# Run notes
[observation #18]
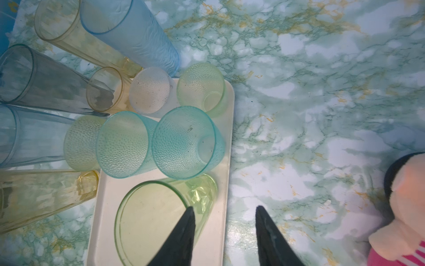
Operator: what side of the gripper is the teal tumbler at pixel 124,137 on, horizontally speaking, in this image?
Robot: Left.
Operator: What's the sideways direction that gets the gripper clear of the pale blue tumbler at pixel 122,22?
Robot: Right.
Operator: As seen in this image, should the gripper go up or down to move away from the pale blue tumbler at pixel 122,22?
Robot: Down.
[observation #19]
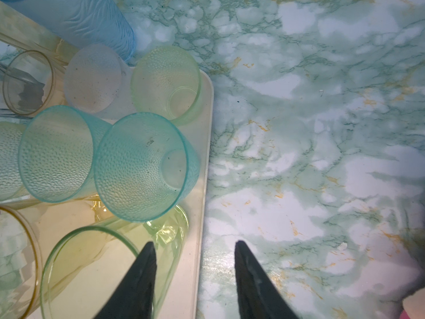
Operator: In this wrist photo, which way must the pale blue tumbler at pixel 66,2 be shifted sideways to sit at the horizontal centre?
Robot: Right.
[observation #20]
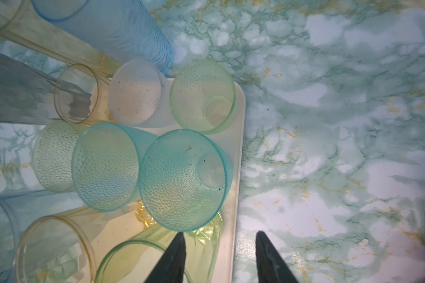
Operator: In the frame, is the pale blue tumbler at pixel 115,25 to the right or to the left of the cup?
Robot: Left.
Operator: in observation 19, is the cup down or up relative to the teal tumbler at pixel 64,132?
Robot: Up.
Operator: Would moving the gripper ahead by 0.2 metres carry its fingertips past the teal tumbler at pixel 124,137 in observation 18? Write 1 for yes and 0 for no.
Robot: 1
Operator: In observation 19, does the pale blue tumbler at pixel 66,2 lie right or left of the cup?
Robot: Left.
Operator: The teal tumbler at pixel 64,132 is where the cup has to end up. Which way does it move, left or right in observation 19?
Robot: Left.
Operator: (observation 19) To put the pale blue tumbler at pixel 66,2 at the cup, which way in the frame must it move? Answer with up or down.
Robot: Down.
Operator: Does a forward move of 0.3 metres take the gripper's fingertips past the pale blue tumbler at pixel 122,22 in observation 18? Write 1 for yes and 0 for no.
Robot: 1
